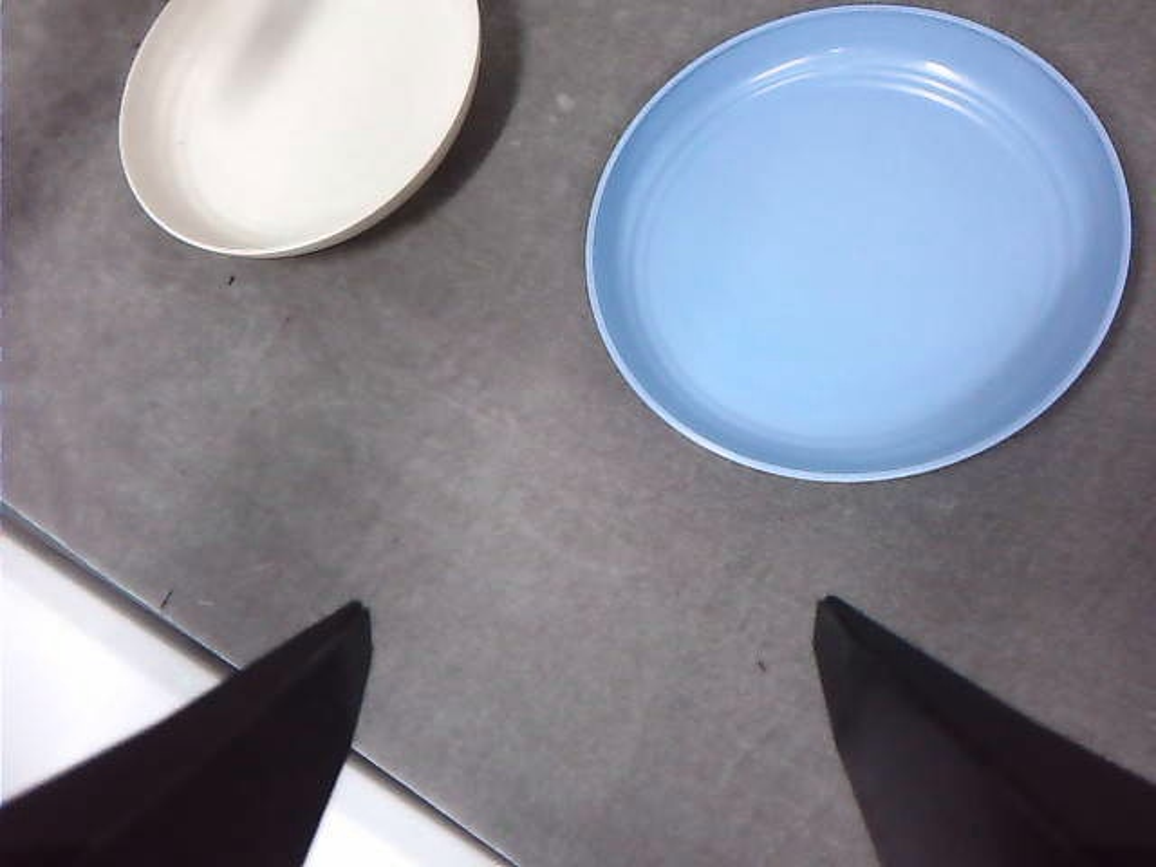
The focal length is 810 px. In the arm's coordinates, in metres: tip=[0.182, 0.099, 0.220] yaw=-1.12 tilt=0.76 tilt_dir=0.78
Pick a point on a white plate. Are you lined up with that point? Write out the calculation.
White plate: pixel (298, 118)
Going straight down, the gripper lands at: (747, 682)
Offset right in the image: about -0.215 m
Offset up in the image: about 0.283 m
Image right, in the arm's axes = (cos(yaw), sin(yaw)) = (cos(-1.12), sin(-1.12)) = (0.436, -0.900)
Image up, in the arm's axes = (-sin(yaw), cos(yaw)) = (0.900, 0.436)
Move = offset right * image right + offset up * image up = -0.215 * (0.436, -0.900) + 0.283 * (0.900, 0.436) = (0.161, 0.317) m
Target = tip + move = (0.182, 0.099) + (0.161, 0.317) = (0.343, 0.416) m
Length of the move = sqrt(0.161^2 + 0.317^2) = 0.356 m
Lined up (within 0.02 m)? 0.356 >= 0.02, so no
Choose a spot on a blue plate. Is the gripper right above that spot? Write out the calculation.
Blue plate: pixel (862, 237)
Going straight down, the gripper lands at: (747, 682)
Offset right in the image: about 0.058 m
Offset up in the image: about 0.177 m
Image right, in the arm's axes = (cos(yaw), sin(yaw)) = (cos(-1.12), sin(-1.12)) = (0.436, -0.900)
Image up, in the arm's axes = (-sin(yaw), cos(yaw)) = (0.900, 0.436)
Move = offset right * image right + offset up * image up = 0.058 * (0.436, -0.900) + 0.177 * (0.900, 0.436) = (0.185, 0.025) m
Target = tip + move = (0.182, 0.099) + (0.185, 0.025) = (0.367, 0.124) m
Length of the move = sqrt(0.185^2 + 0.025^2) = 0.187 m
Lined up (within 0.02 m)? 0.187 >= 0.02, so no
